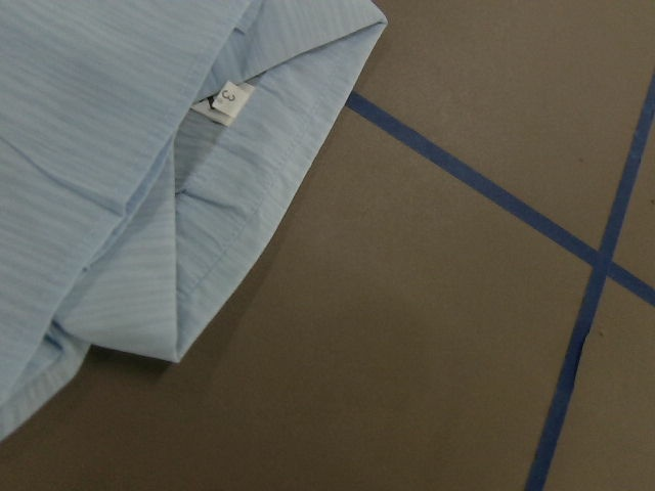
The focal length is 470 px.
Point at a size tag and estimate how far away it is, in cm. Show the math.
Position in the image: (223, 106)
Edges: (209, 118), (233, 83)
Span in the image = √((233 − 209)² + (118 − 83)²) = 42 px
Physical span ≈ 2.1 cm
Distance from the camera = focal length × physical span ÷ span in the image = 470 × 2.1 ÷ 42 = 23.5 cm
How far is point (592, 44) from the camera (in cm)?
30.3
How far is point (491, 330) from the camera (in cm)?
23.6
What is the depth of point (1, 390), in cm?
16.8
